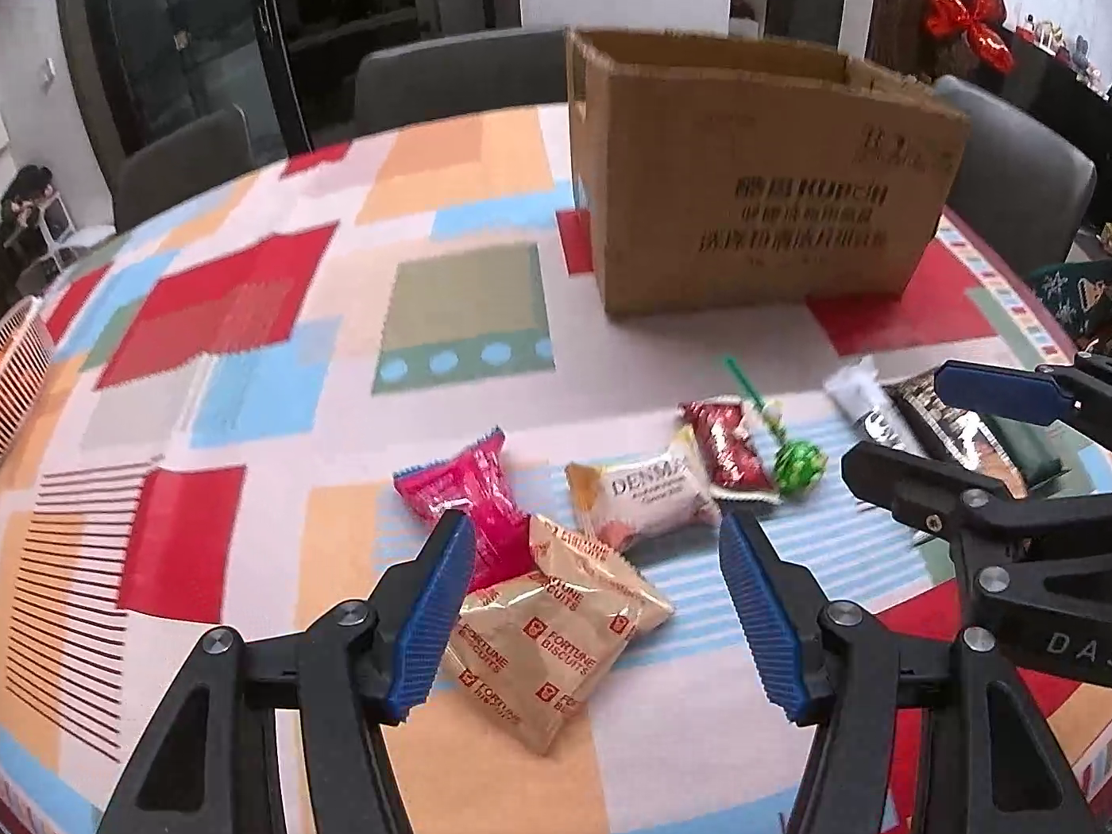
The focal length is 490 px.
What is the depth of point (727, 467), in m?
0.21
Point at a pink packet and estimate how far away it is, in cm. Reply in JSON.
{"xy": [468, 484], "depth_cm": 19.2}
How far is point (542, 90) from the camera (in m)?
0.63
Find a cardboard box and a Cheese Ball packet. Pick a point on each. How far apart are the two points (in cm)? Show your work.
Cardboard box: pixel (737, 171), depth: about 22.0 cm
Cheese Ball packet: pixel (658, 494), depth: about 19.0 cm
Difference in the image plane: about 15.8 cm
Depth difference = 22.0 - 19.0 = 3.0 cm
Straight-line distance = sqrt(difference in the image plane^2 + depth difference^2) = sqrt(15.8^2 + 3.0^2) = 16.1 cm
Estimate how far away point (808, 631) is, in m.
0.07
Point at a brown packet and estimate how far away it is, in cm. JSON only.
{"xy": [534, 641], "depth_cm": 14.7}
